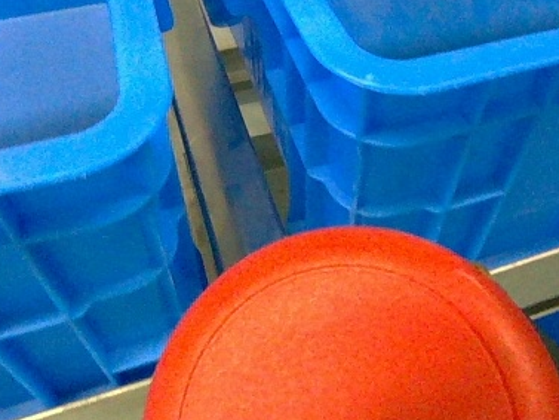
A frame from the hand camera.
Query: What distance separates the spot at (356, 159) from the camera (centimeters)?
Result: approximately 20.9 centimeters
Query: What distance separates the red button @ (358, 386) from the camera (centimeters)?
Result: approximately 6.3 centimeters
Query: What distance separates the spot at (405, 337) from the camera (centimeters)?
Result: approximately 6.4 centimeters
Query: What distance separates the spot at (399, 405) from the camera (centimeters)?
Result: approximately 6.2 centimeters
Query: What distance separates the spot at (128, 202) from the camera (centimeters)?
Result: approximately 18.3 centimeters
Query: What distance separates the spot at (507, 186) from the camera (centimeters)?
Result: approximately 23.7 centimeters
